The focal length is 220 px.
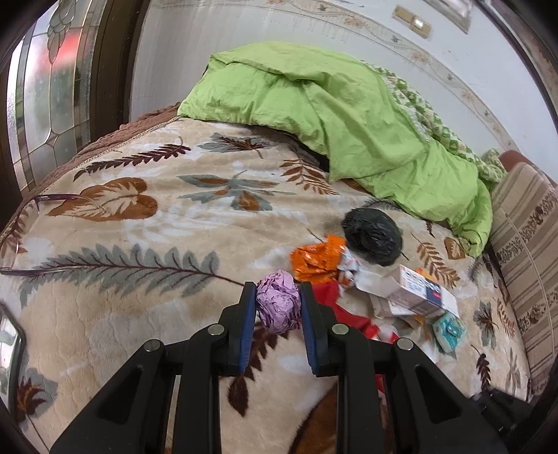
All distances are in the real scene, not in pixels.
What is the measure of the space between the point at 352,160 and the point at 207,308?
1.391 feet

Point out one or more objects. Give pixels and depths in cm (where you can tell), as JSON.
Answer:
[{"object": "orange wrapper", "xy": [319, 258], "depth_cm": 21.8}, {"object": "leaf-patterned blanket", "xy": [139, 227], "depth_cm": 21.3}, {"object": "crumpled purple paper ball", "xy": [278, 305], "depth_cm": 10.5}, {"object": "black bag", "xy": [371, 235], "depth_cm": 27.2}, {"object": "stained-glass door", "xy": [45, 87]}, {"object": "striped cushion", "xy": [527, 244]}]

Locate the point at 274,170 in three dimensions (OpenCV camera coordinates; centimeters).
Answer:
(-0.7, -12.2, 41.0)

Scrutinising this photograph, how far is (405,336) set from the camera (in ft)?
0.73

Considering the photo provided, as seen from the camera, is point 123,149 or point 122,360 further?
point 123,149

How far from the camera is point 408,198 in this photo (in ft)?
1.69

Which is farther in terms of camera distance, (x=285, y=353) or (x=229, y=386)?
(x=285, y=353)

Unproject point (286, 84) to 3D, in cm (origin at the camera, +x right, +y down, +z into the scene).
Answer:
(1.8, -34.9, 41.8)

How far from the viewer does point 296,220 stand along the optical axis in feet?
1.01

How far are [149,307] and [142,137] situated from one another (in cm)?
39.6

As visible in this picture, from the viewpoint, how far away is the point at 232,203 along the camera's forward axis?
11.68 inches

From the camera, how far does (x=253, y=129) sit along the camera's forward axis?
50.7 centimetres

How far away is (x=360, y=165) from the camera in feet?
1.50

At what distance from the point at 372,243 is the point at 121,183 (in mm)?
374

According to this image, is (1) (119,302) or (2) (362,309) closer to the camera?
(1) (119,302)

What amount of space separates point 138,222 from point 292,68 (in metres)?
0.45

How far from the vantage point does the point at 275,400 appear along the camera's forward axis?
132 mm

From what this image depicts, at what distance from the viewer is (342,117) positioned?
41.3 centimetres
